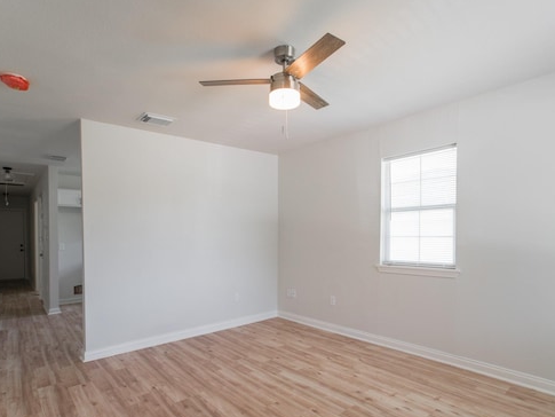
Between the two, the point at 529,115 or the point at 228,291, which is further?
the point at 228,291

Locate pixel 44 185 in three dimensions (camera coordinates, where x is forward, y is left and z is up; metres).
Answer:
(6.24, 4.50, 0.44)

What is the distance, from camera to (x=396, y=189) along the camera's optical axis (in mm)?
3847

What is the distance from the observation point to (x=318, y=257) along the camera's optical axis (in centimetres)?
462

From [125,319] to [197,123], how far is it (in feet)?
7.98

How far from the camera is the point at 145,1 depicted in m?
1.77

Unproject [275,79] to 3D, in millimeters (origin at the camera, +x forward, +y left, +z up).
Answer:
(2130, 15, 831)

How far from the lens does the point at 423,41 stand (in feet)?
7.25

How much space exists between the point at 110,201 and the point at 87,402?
206 centimetres

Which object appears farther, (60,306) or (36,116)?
(60,306)

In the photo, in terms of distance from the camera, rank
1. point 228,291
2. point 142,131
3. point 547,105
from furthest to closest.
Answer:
point 228,291
point 142,131
point 547,105

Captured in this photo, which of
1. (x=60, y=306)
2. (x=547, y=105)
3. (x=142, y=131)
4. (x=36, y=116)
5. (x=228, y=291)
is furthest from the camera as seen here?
(x=60, y=306)

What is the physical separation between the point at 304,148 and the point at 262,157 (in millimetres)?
735

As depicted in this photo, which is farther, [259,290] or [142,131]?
[259,290]

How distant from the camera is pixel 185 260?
432cm

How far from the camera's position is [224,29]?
2005mm

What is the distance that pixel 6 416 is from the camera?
2381 mm

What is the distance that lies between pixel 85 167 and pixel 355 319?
3.67m

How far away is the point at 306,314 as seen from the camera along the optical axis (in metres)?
4.78

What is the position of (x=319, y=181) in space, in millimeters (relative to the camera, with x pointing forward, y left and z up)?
(4650, -605, 376)

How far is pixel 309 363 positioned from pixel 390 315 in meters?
1.13

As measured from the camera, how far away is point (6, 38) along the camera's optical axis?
2045 millimetres

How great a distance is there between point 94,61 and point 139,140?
167 cm
